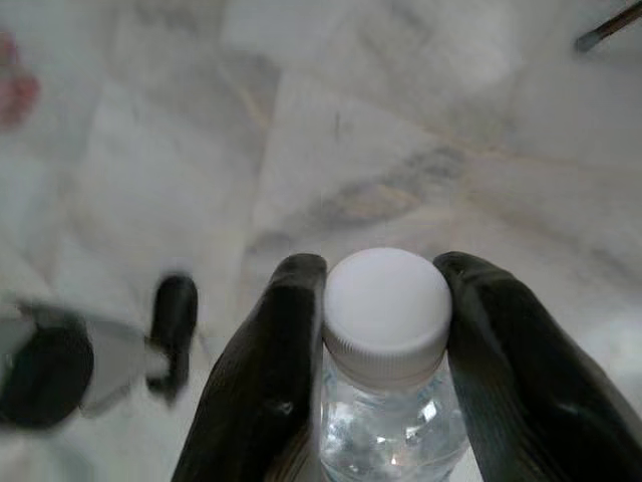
distance camera to pixel (440, 464) (cm): 12
pixel (542, 319) depth from viewpoint (cm): 7
larger camera distance pixel (501, 236) or pixel (64, 344): pixel (501, 236)
pixel (57, 90) vs pixel (389, 66) farther: pixel (57, 90)
lens-to-pixel (195, 359) distance (cm): 67
distance from pixel (195, 359) to pixel (542, 319) (cm): 68
